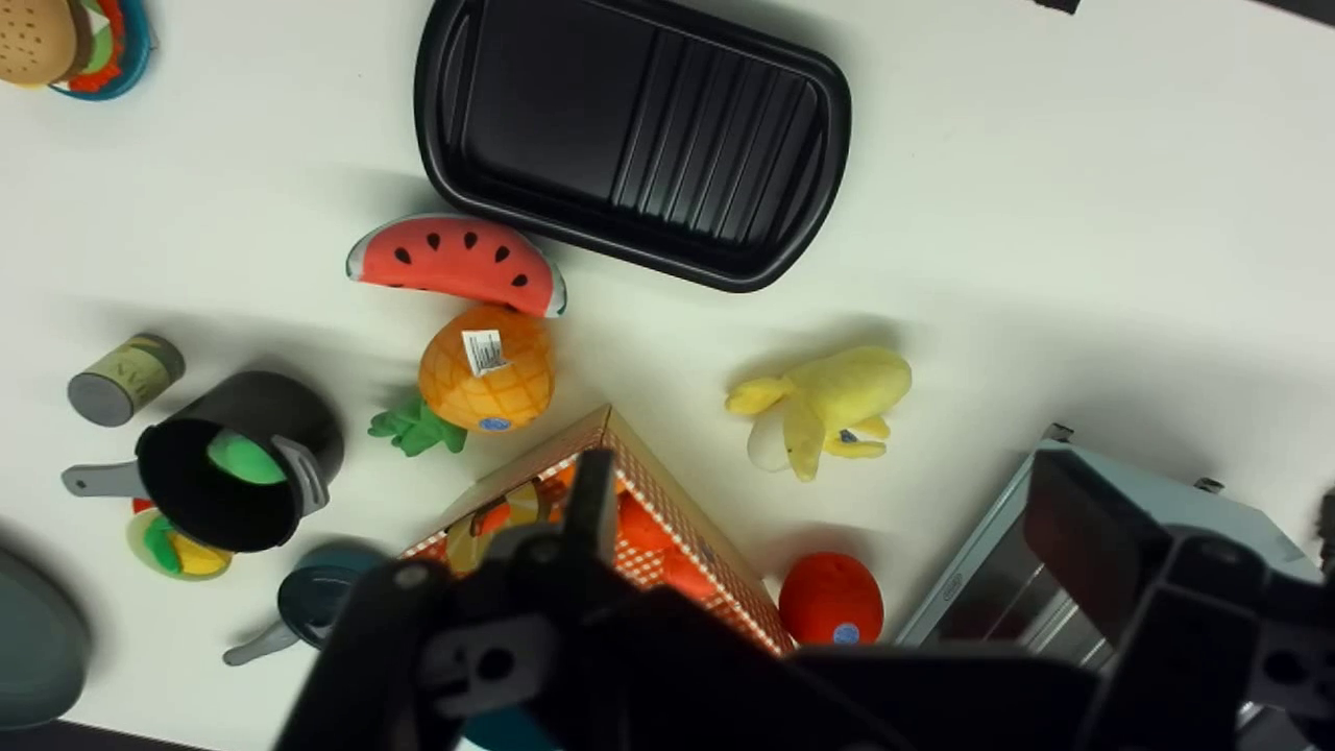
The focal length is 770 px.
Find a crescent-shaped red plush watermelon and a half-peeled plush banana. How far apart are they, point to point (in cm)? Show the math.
Crescent-shaped red plush watermelon: pixel (459, 260), depth ≈ 47.8 cm
Half-peeled plush banana: pixel (847, 389), depth ≈ 51.1 cm
Difference across the image ≈ 26.3 cm
Depth difference = 51.1 - 47.8 = 3.3 cm
Distance = sqrt(difference across the image^2 + depth difference^2) = sqrt(26.3^2 + 3.3^2) = 26.5 cm
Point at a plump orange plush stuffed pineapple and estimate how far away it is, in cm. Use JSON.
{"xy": [487, 392], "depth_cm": 47.4}
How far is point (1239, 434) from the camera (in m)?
0.566
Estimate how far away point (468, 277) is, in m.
0.483
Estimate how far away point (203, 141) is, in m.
0.494
